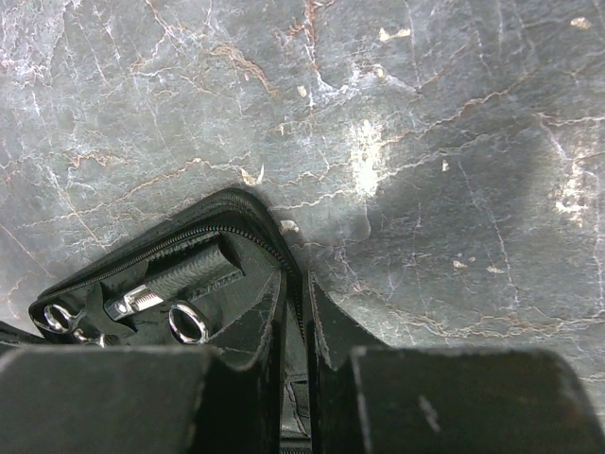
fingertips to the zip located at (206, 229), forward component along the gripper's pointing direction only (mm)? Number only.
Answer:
19
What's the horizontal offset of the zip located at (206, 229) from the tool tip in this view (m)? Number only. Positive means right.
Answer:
-0.037
